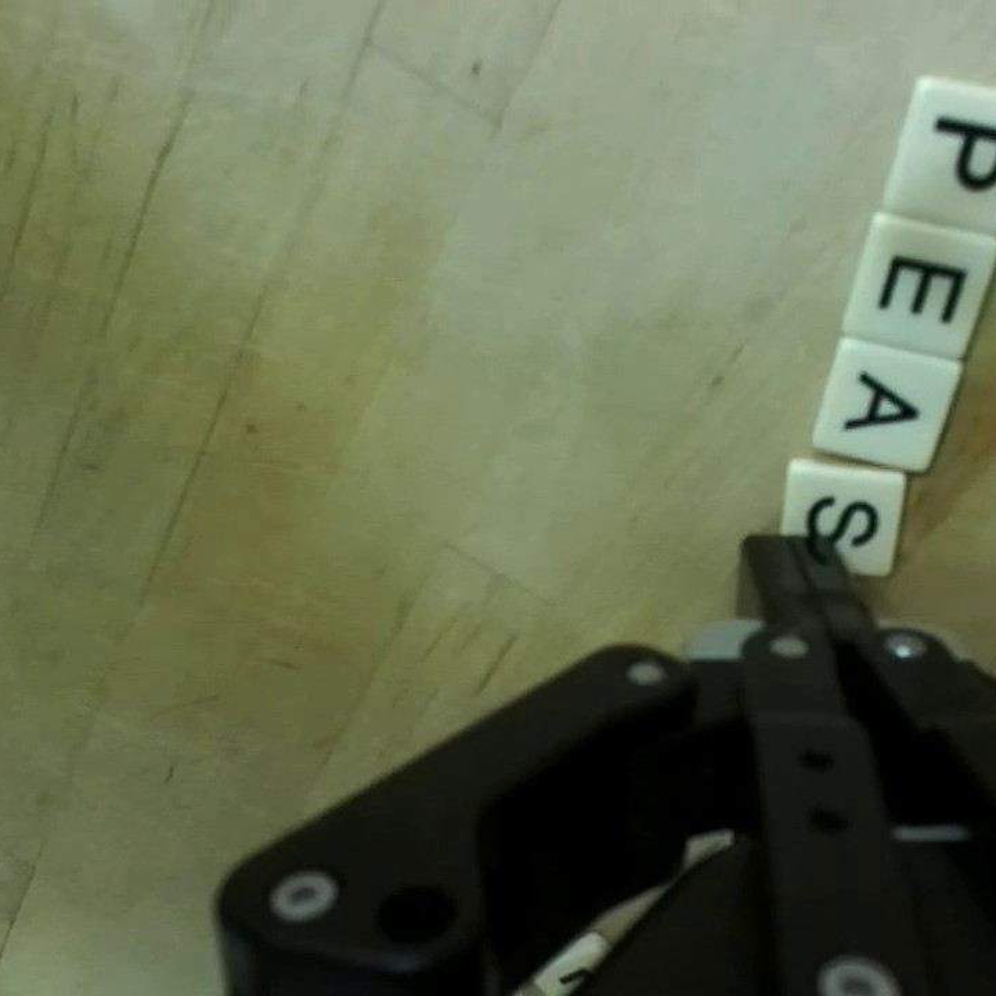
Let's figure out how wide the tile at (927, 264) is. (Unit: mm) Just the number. 19
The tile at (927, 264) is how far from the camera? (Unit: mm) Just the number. 150
